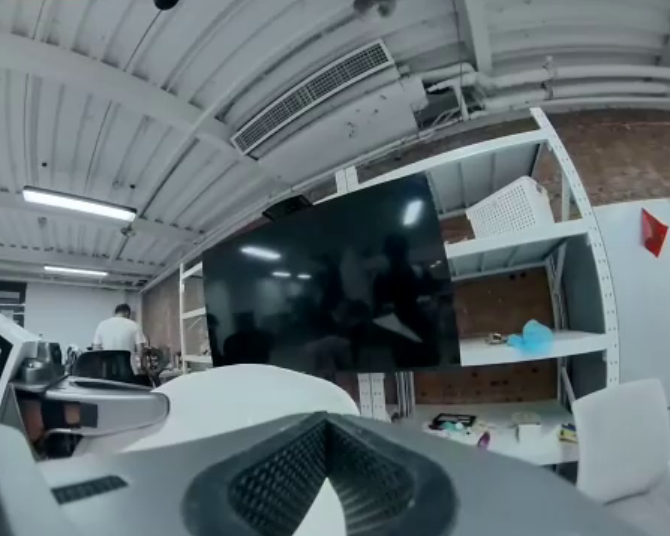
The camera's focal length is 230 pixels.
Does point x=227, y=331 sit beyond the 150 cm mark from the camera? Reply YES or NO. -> NO
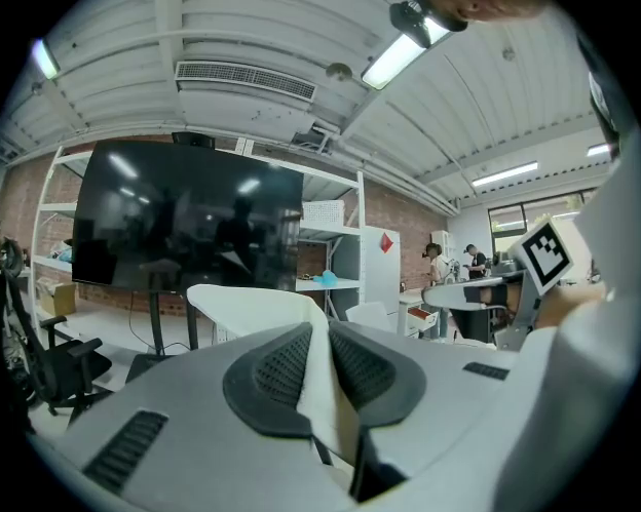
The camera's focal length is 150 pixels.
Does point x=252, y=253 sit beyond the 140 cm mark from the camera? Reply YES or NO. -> NO
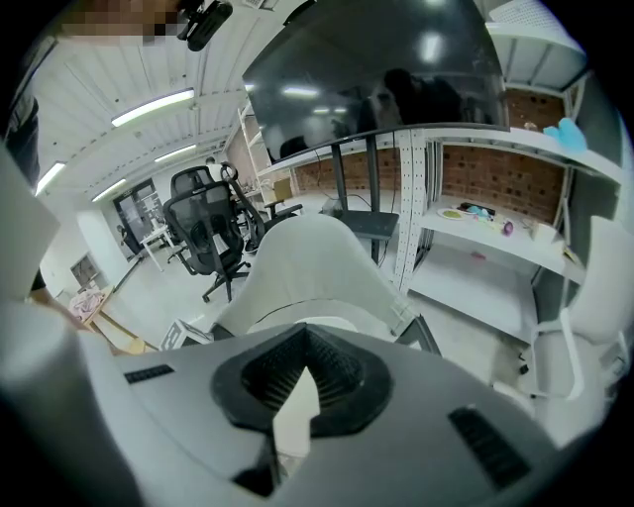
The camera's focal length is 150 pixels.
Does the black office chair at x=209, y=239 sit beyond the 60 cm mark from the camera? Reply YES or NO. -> YES
